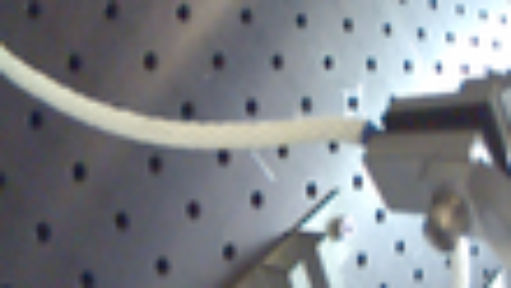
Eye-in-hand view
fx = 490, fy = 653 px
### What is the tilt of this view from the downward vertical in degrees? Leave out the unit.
32

